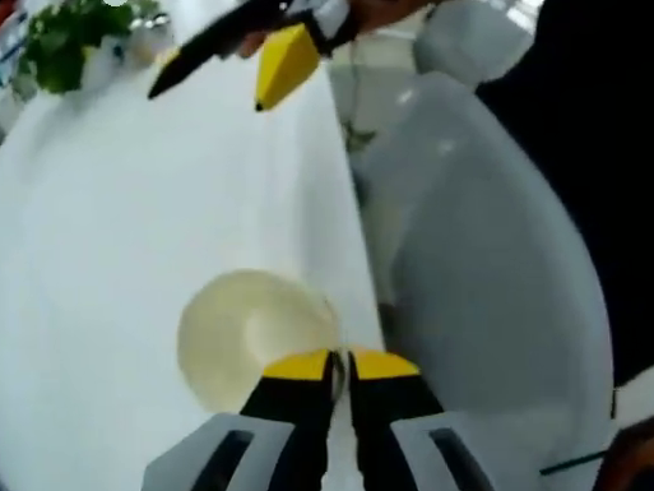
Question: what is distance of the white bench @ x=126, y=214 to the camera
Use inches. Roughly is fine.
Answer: 11 inches

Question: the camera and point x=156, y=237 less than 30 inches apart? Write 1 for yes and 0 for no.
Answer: 1

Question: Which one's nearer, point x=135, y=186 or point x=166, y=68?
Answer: Point x=166, y=68

